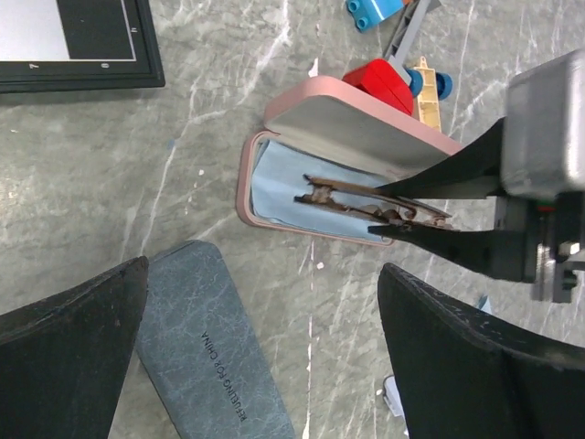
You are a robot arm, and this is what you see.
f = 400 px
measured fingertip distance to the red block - 24 cm
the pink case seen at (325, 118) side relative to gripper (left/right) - Right
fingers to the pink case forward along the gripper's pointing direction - 14 cm
